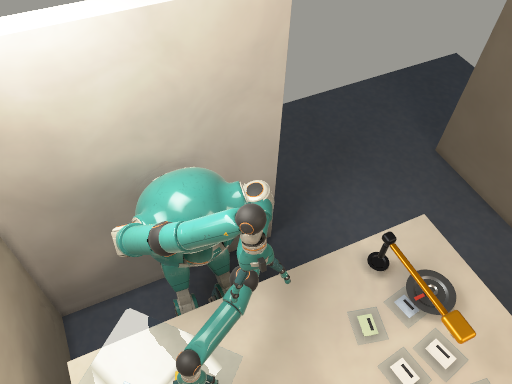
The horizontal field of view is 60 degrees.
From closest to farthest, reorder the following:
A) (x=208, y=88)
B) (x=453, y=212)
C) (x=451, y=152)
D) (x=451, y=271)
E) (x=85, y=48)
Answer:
(x=85, y=48) < (x=208, y=88) < (x=451, y=271) < (x=453, y=212) < (x=451, y=152)

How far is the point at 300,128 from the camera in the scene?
3.360m

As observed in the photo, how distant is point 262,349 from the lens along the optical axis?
161.0 centimetres

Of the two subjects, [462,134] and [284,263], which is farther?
[462,134]

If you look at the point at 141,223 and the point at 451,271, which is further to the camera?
the point at 451,271

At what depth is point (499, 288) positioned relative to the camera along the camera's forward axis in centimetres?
256.2

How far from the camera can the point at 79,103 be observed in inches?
59.13

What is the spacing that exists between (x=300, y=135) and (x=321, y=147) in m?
0.189

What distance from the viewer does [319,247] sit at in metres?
2.706

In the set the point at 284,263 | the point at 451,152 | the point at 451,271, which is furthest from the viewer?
the point at 451,152

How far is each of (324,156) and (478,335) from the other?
174.6 centimetres

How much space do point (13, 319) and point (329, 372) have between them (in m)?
1.137

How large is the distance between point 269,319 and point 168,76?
37.93 inches

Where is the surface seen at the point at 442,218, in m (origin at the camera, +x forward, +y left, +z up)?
(2.864, -1.196, -0.170)

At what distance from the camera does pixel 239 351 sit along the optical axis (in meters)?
1.604

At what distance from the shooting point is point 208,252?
162.0 centimetres

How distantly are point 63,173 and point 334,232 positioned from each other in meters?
1.663

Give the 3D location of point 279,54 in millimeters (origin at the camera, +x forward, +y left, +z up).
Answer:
(1724, -91, 531)

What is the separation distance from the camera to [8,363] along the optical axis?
140.0cm

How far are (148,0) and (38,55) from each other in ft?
1.207

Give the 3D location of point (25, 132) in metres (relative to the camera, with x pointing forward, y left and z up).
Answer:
(1.493, 0.770, 0.199)

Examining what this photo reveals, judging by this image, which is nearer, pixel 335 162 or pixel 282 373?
pixel 282 373

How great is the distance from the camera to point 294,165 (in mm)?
3122
